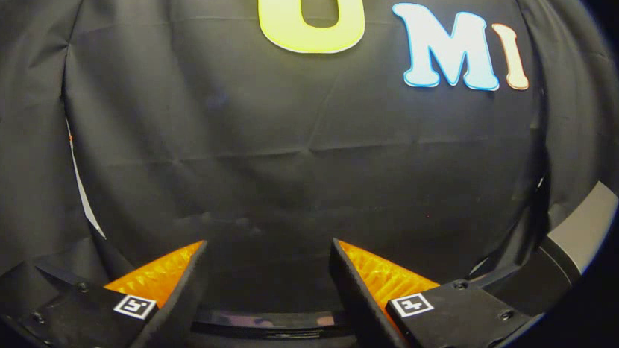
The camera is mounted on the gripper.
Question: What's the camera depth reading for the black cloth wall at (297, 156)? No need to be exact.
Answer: 24 in

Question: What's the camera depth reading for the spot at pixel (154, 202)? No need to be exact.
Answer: 20 in

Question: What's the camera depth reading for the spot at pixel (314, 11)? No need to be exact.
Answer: 20 in

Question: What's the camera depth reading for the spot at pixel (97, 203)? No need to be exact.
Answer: 17 in

